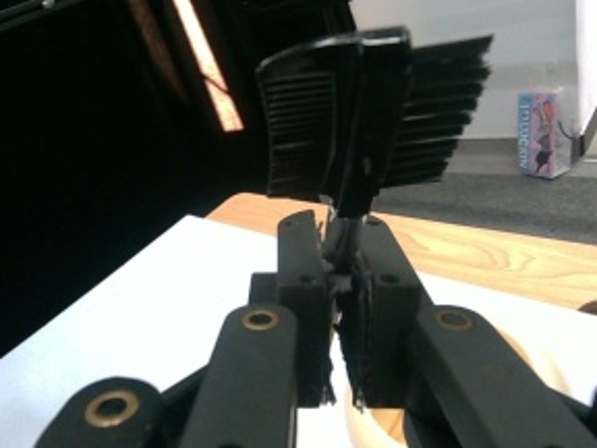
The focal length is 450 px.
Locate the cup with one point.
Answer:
[537, 372]

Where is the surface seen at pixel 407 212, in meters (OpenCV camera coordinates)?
(0.377, -0.039, 1.578)

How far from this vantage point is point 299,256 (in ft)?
0.294

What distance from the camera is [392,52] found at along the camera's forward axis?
0.202ft

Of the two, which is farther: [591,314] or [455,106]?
[591,314]

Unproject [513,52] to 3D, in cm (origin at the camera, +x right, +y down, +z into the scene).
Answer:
(66.6, -53.1, 141.6)

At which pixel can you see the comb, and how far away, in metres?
(367, 115), 0.067 metres

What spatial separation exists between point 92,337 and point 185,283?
12.1cm

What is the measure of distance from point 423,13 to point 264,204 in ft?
3.837

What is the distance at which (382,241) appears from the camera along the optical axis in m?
0.094

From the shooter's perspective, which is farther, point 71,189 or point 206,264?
point 71,189

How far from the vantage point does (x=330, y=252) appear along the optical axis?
9.0 cm

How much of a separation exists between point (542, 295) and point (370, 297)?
35.1 centimetres

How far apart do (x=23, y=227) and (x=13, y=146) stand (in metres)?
0.196

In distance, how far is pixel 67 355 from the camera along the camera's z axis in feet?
1.628

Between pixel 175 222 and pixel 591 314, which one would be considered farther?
pixel 175 222

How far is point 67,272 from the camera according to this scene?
1171 millimetres

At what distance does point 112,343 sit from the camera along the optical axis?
0.486 m

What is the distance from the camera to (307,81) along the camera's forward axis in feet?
0.232
